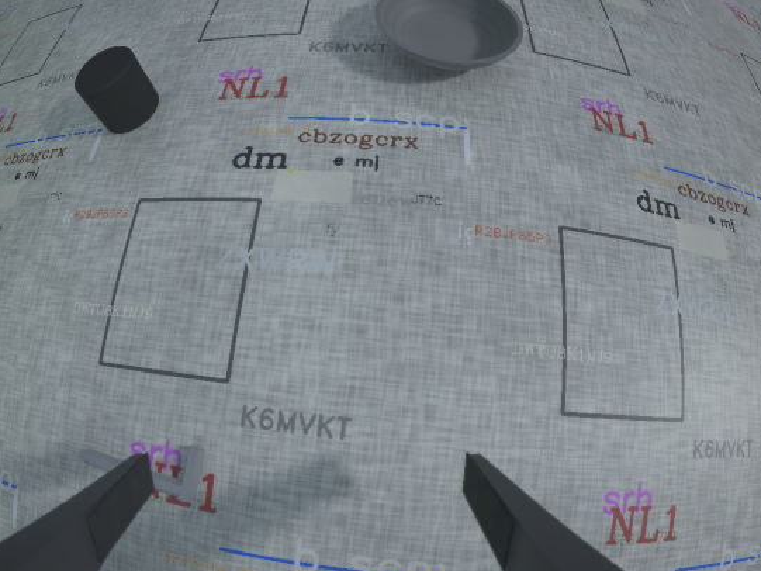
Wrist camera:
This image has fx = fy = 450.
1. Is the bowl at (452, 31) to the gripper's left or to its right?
right
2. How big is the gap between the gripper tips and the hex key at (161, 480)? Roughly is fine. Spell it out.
seventy-three millimetres
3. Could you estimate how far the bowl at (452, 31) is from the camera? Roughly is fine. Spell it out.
two hundred sixteen millimetres
